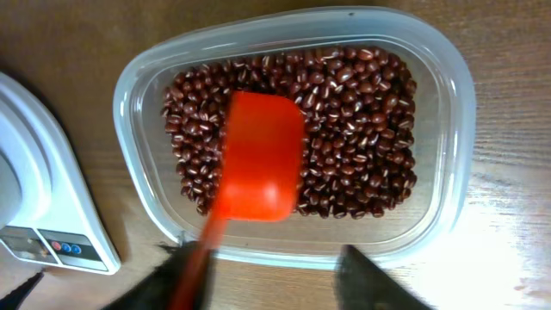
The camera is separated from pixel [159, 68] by 13.1 centimeters.
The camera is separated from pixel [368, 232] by 14.6 centimeters.
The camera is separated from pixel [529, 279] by 19.5 centimeters.
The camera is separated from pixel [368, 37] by 10.5 centimeters.
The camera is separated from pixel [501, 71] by 15.3 centimeters.
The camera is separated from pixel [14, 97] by 22.3 centimeters.
